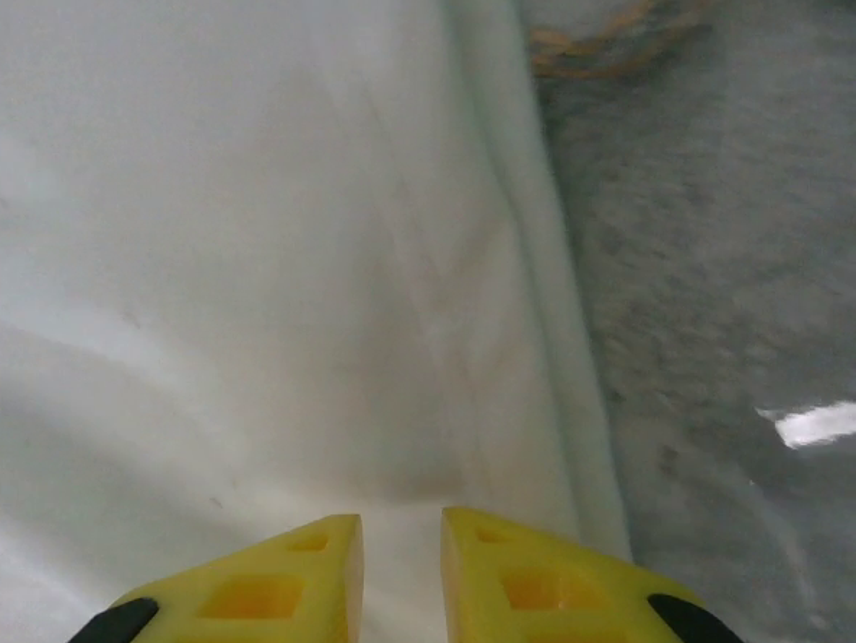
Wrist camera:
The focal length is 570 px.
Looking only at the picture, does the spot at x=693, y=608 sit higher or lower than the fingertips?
In the picture, the spot at x=693, y=608 appears lower than the fingertips.
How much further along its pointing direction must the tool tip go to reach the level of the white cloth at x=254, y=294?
Looks like 0.9 inches.
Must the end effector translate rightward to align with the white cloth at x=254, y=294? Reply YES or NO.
NO.
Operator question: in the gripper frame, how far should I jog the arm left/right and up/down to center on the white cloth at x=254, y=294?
It's 1.0 inches to the left and 1.4 inches up in the gripper's frame.
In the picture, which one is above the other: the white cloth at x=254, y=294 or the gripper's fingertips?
The white cloth at x=254, y=294 appears above the gripper's fingertips in the picture.
